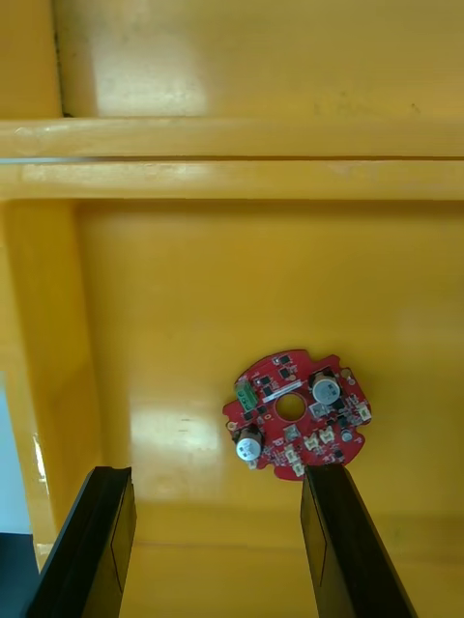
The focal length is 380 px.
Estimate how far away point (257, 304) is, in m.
0.239
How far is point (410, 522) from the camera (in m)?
0.280
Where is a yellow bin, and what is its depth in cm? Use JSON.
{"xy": [290, 140], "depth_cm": 15.1}
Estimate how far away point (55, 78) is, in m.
0.205
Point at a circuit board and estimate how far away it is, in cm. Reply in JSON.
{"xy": [333, 407], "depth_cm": 24.4}
